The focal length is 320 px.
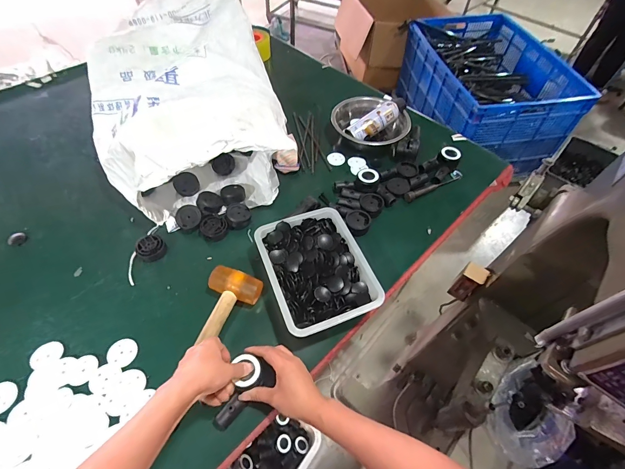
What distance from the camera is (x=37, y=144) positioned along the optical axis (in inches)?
33.09

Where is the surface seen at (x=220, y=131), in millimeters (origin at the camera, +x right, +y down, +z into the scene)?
(-174, -195, 609)

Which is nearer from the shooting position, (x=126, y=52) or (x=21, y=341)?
(x=21, y=341)

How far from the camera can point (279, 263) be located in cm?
61.1

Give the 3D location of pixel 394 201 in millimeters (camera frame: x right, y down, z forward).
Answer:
(191, -77, 749)

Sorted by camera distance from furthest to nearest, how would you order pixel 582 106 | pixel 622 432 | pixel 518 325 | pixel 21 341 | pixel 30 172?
pixel 582 106 > pixel 30 172 > pixel 518 325 > pixel 21 341 > pixel 622 432

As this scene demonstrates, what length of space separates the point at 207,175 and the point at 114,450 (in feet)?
1.955

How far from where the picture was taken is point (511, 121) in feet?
5.130

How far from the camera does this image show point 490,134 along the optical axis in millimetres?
1637

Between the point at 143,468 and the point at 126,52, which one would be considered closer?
the point at 143,468

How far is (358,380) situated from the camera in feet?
4.150

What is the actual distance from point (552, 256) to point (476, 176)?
34.9 cm

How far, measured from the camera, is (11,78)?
1.921 m

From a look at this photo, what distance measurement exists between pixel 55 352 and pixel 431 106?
1.923 m

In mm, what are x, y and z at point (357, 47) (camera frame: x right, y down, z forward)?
(293, -1213, 2097)

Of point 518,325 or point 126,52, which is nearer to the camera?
point 518,325

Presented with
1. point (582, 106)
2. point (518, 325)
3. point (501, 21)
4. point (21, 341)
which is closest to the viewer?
point (21, 341)

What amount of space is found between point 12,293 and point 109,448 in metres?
0.501

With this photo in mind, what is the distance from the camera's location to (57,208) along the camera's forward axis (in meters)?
0.723

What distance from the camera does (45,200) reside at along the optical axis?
0.736m

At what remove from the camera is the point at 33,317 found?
1.930ft

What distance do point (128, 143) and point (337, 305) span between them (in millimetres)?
490

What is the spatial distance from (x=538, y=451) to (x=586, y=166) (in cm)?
218.6
